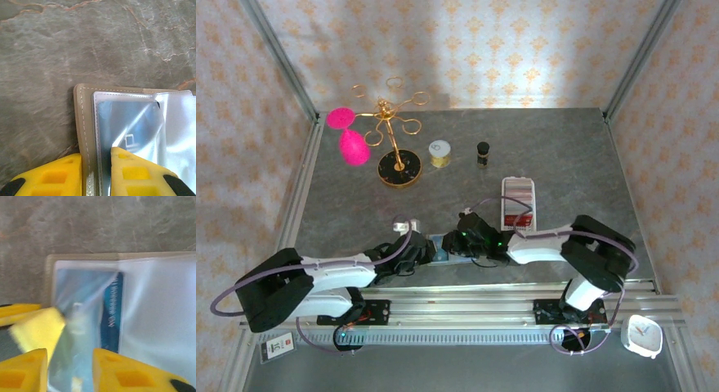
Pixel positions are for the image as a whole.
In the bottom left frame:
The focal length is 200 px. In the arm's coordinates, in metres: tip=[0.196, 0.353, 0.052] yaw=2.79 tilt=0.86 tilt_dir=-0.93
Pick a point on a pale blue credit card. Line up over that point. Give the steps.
Pale blue credit card: at (78, 336)
Going straight down, the gripper lands at: (111, 341)
Gap right in the picture: about -0.026 m
Gap up in the picture: about -0.002 m
Picture right, in the arm's axes = (cos(yaw), sin(yaw)) = (cos(2.79), sin(2.79)) = (-0.939, 0.344)
Picture up, in the arm's axes = (-sin(yaw), cos(yaw)) = (-0.344, -0.939)
Move = gap right * picture right + gap up * picture up = -0.026 * (-0.939, 0.344) + (-0.002) * (-0.344, -0.939) = (0.025, -0.007) m
Goal = tip + move = (0.196, 0.353) + (0.025, -0.007) = (0.221, 0.346) m
Length of the move = sqrt(0.025^2 + (-0.007)^2) = 0.026 m
Lined up to begin with (within 0.02 m)? 0.026 >= 0.02, so no
